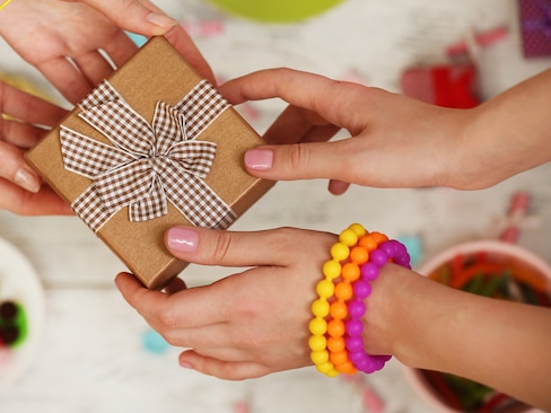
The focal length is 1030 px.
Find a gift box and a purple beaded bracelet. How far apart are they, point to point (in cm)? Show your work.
Gift box: pixel (150, 159), depth: about 51.8 cm
Purple beaded bracelet: pixel (360, 306), depth: about 48.2 cm
Offset across the image: about 12.1 cm
Depth offset = 51.8 - 48.2 = 3.6 cm
Total distance = sqrt(offset across the image^2 + depth offset^2) = sqrt(12.1^2 + 3.6^2) = 12.6 cm
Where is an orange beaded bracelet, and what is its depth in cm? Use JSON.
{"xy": [348, 300], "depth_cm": 48.7}
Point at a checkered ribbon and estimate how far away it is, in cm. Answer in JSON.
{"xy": [146, 159], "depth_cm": 51.9}
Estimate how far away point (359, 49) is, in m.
0.667
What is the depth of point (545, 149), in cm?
48.3
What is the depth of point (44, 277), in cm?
65.0
